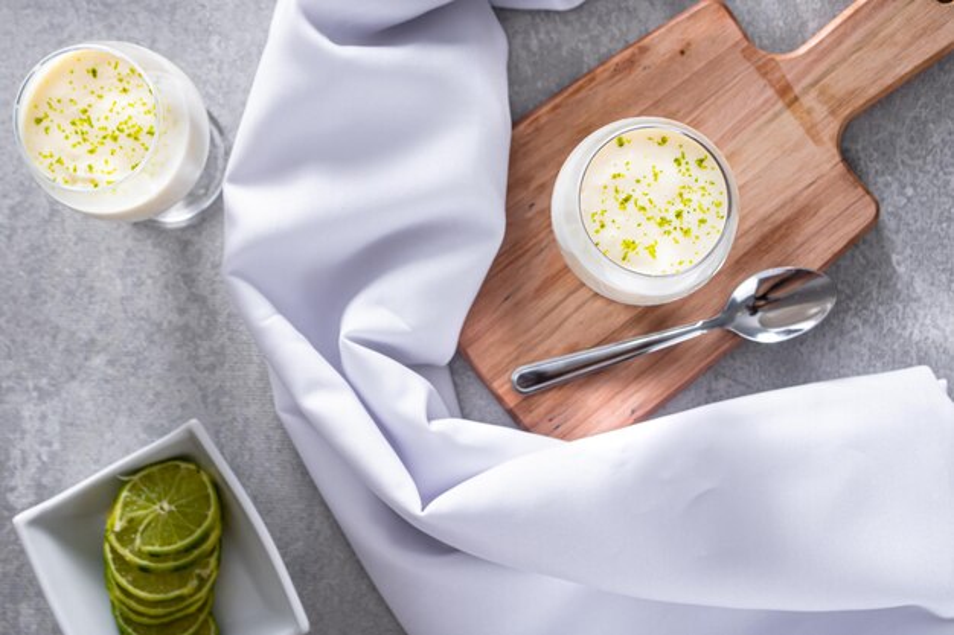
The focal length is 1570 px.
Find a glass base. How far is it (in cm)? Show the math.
Pixel: (200, 188)
Edge pixels: (174, 229), (224, 134)
Size in the image = √((224 - 174)² + (229 - 134)²) = 107 px
True size ≈ 4.9 cm
Distance from the camera = focal length · true size / size in the image = 1570 · 4.9 / 107 = 71.9 cm
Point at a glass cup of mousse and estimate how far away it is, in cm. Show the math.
Pixel: (119, 134)
Edge pixels: (23, 81), (220, 191)
Size in the image = √((220 - 23)² + (191 - 81)²) = 226 px
True size ≈ 9.5 cm
Distance from the camera = focal length · true size / size in the image = 1570 · 9.5 / 226 = 66.0 cm
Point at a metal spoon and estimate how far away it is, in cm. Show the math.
Pixel: (739, 315)
Edge pixels: (514, 382), (834, 288)
Size in the image = √((834 - 514)² + (382 - 288)²) = 334 px
True size ≈ 14.5 cm
Distance from the camera = focal length · true size / size in the image = 1570 · 14.5 / 334 = 68.2 cm
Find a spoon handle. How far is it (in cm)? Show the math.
Pixel: (601, 357)
Edge pixels: (512, 382), (718, 323)
Size in the image = √((718 - 512)² + (382 - 323)²) = 214 px
True size ≈ 9.2 cm
Distance from the camera = focal length · true size / size in the image = 1570 · 9.2 / 214 = 67.5 cm
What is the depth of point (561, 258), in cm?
69.1
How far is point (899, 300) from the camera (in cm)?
72.1
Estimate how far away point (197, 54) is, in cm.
71.5
